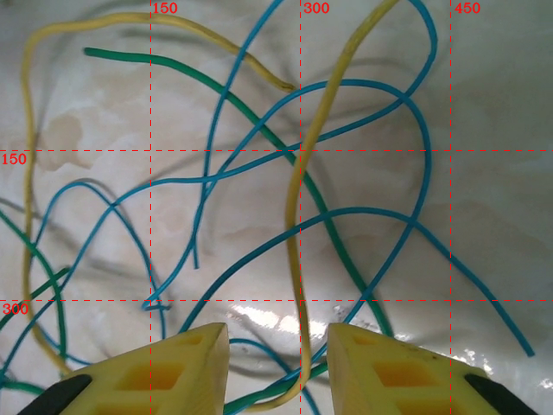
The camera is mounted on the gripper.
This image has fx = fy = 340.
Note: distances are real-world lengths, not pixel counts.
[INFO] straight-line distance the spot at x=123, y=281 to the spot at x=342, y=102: 12.8 centimeters
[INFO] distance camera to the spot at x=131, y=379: 6.8 centimeters
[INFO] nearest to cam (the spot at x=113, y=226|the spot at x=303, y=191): the spot at x=303, y=191
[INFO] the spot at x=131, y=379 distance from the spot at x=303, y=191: 7.7 centimeters
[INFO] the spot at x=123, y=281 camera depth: 16.2 centimeters
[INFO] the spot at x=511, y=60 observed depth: 9.1 centimeters
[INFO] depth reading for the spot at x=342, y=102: 11.1 centimeters
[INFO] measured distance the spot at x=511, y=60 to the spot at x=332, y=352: 9.2 centimeters
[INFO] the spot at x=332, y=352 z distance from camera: 8.8 centimeters
